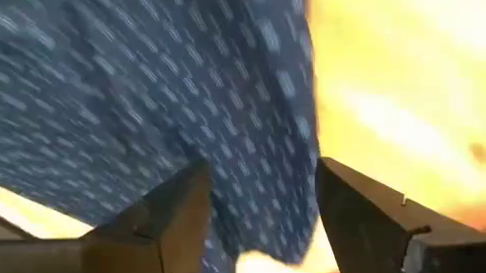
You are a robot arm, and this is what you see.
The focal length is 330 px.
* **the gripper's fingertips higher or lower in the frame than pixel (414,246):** higher
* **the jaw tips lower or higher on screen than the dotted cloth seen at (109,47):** lower
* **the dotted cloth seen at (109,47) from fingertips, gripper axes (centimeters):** left: 8 / up: 3 / forward: 8
